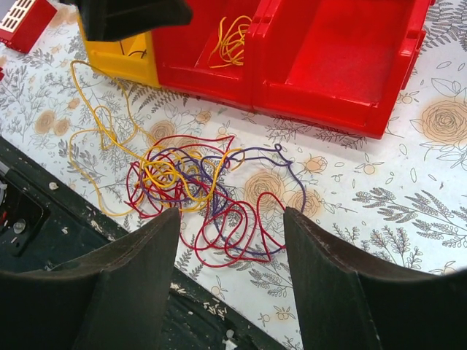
- Is the separation between the adjoining yellow plastic bin at pixel 122,60 and the tool tip below 650 mm?
A. No
B. Yes
- B
